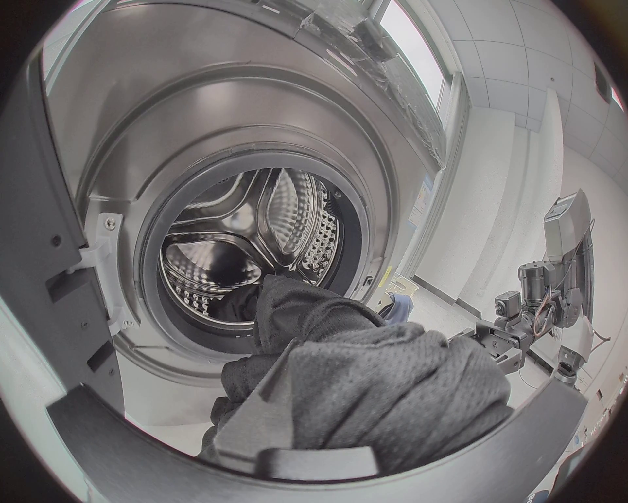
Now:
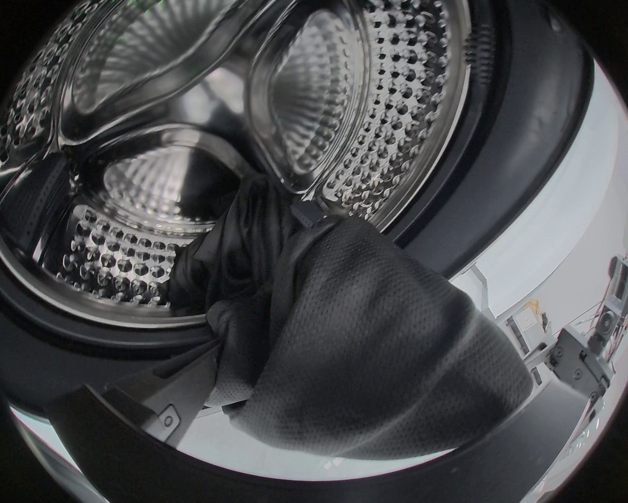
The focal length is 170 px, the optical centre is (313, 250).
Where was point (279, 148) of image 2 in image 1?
[273, 242]
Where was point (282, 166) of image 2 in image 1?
[275, 251]
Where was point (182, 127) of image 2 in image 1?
[221, 232]
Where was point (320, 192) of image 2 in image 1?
[299, 264]
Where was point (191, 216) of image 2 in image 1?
[218, 281]
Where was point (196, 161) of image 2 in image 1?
[227, 250]
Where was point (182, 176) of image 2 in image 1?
[218, 257]
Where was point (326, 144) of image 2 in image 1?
[300, 236]
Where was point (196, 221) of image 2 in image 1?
[221, 285]
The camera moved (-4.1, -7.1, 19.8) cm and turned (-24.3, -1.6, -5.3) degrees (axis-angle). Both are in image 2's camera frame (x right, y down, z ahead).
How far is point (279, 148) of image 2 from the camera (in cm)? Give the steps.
Match in image 1: (273, 242)
Lens distortion: too large to triangulate
Estimated depth ≈ 25.3 cm
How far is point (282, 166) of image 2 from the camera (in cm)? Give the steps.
Match in image 1: (275, 251)
Lens distortion: small
Corrected for the turn = (275, 251) rotated by (24.3, 1.6, 5.3) degrees = (280, 171)
Shift in y = 171 - 166 = 5 px, too small to triangulate
Estimated depth ≈ 28.8 cm
